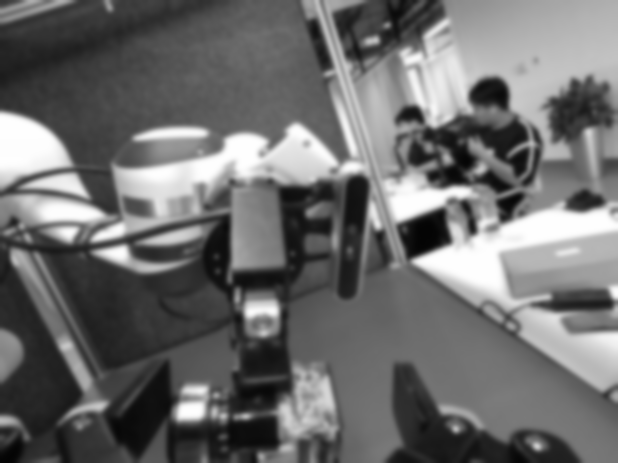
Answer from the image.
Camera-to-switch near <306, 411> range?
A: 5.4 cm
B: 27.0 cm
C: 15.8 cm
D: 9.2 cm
C
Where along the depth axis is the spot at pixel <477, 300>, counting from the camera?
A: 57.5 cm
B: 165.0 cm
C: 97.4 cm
C
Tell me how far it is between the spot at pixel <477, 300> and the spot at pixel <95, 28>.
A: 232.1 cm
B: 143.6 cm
B
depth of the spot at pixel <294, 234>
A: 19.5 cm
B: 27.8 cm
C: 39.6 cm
B
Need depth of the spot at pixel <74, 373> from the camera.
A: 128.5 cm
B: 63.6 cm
A
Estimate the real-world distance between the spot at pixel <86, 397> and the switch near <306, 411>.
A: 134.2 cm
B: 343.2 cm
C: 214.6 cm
A
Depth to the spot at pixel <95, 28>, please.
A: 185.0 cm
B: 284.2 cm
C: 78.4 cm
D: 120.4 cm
D
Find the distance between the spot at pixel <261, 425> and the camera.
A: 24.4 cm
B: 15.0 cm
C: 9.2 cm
B
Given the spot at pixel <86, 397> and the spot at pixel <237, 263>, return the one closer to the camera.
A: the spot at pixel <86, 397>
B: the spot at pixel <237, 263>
B
